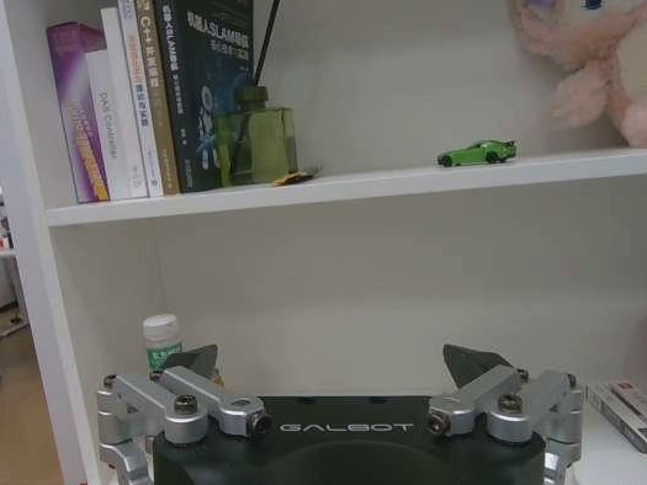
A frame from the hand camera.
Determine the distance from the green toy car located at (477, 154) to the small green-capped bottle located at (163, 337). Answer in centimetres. It comes to 40.1cm.
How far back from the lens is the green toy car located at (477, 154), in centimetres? It's about 51.1cm away.
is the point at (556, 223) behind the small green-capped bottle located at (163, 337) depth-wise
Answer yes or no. Yes.
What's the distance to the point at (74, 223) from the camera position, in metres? 0.513m.
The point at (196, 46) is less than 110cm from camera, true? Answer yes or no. Yes.
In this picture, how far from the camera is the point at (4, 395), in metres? 2.536m.
